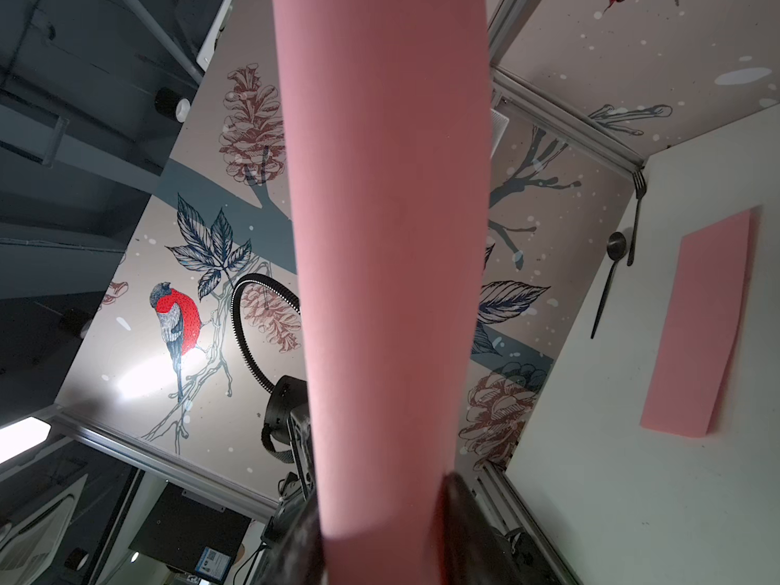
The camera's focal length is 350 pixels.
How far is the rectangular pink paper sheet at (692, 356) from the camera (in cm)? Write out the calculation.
Physical span ≈ 30.2 cm
Endpoints: (675, 434), (724, 219)
Span in the image = sqrt((724 - 675)^2 + (434 - 219)^2) = 221 px
Distance from the camera = focal length * physical span / span in the image = 350 * 30.2 / 221 = 47.8 cm
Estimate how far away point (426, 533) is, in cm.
7.8
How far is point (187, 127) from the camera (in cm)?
75.9
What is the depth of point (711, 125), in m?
0.641
